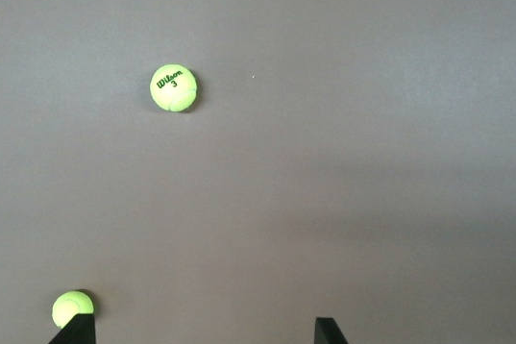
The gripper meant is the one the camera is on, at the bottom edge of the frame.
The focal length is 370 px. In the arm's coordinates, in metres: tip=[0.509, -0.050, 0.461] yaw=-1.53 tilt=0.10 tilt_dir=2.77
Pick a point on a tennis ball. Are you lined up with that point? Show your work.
Tennis ball: pixel (173, 86)
Where the gripper would land: (233, 184)
Offset right in the picture ≈ -0.082 m
Offset up in the picture ≈ 0.152 m
Picture right, in the arm's axes = (cos(yaw), sin(yaw)) = (cos(-1.53), sin(-1.53)) = (0.041, -0.999)
Picture up, in the arm's axes = (-sin(yaw), cos(yaw)) = (0.999, 0.041)
Move = offset right × picture right + offset up × picture up = -0.082 × (0.041, -0.999) + 0.152 × (0.999, 0.041) = (0.148, 0.088) m
Target = tip + move = (0.509, -0.050) + (0.148, 0.088) = (0.657, 0.038) m
Length of the move = √(0.148² + 0.088²) = 0.172 m
Lined up (within 0.02 m)? 0.172 ≥ 0.02, so no
